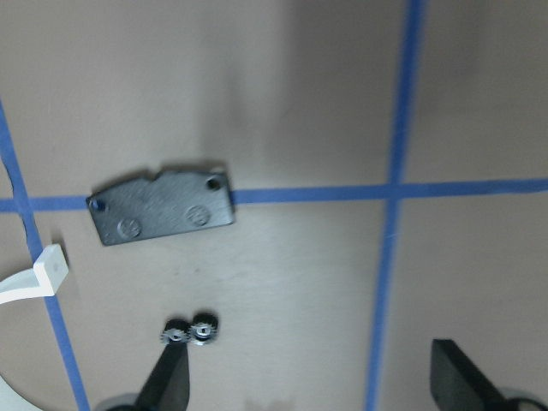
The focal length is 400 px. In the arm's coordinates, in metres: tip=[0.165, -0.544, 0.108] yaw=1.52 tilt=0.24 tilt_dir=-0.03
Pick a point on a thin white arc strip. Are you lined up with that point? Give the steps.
Thin white arc strip: pixel (38, 282)
Going straight down, the gripper lands at: (294, 233)
Gap right in the picture: about -0.168 m
Gap up in the picture: about -0.023 m
Picture right, in the arm's axes = (cos(yaw), sin(yaw)) = (cos(1.52), sin(1.52)) = (0.051, 0.999)
Picture up, in the arm's axes = (-sin(yaw), cos(yaw)) = (-0.999, 0.051)
Move = gap right * picture right + gap up * picture up = -0.168 * (0.051, 0.999) + (-0.023) * (-0.999, 0.051) = (0.014, -0.169) m
Target = tip + move = (0.165, -0.544) + (0.014, -0.169) = (0.179, -0.713) m
Length of the move = sqrt(0.014^2 + (-0.169)^2) = 0.170 m
Lined up (within 0.02 m)? 0.170 >= 0.02, so no
